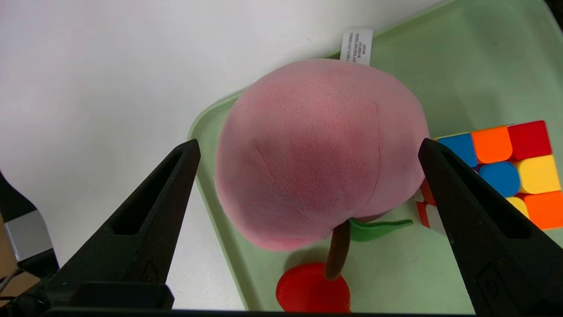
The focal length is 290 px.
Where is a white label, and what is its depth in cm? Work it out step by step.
Location: (357, 45)
Endpoints: (341, 43), (371, 47)
Size in pixels = √((371 - 341)² + (47 - 43)²) = 30 px
True size ≈ 2.1 cm
Depth = focal length × true size / size in pixels = 290 × 2.1 / 30 = 20.3 cm
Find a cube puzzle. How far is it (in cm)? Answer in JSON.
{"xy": [510, 171], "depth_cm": 14.6}
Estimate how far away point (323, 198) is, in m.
0.128
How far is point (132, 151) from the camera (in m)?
0.229
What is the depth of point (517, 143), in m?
0.146
